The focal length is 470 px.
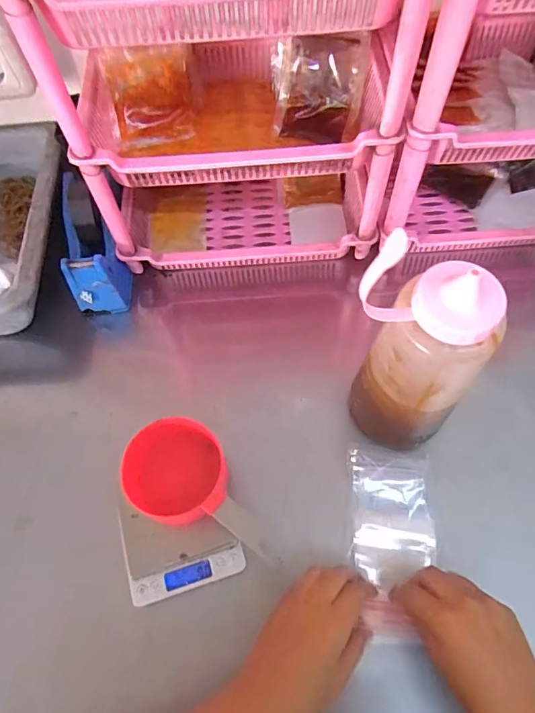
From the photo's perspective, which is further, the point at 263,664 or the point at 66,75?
the point at 66,75

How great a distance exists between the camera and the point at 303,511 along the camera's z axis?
457 millimetres

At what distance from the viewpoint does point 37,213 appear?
52.3 centimetres

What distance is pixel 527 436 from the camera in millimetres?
491

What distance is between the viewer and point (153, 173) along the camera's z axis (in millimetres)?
460

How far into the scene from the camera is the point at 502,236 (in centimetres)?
54.7

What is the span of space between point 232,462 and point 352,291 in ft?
0.962

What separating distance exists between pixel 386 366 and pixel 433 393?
41 mm

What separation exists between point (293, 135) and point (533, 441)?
40.9 centimetres

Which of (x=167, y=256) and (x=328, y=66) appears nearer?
(x=328, y=66)

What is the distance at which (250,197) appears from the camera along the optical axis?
0.645 m

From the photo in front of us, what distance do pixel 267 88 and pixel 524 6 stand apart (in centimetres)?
27.7

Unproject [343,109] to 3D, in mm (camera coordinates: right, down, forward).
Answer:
(79, -259, 493)

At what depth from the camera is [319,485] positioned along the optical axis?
47.1 cm

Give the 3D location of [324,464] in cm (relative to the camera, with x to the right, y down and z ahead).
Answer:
(5.9, 11.0, 48.0)

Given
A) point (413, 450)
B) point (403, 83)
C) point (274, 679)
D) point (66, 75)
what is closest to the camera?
point (274, 679)

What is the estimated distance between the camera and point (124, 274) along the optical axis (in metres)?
0.562

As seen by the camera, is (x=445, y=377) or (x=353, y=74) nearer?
(x=445, y=377)

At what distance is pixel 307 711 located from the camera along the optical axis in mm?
323

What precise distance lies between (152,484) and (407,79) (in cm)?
40.1

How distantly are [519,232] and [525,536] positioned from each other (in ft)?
1.088

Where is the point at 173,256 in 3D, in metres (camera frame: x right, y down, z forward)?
(-0.113, -0.121, 0.566)

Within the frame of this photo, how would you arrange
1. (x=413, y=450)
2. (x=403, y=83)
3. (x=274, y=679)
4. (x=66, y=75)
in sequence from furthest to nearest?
(x=66, y=75) → (x=413, y=450) → (x=403, y=83) → (x=274, y=679)
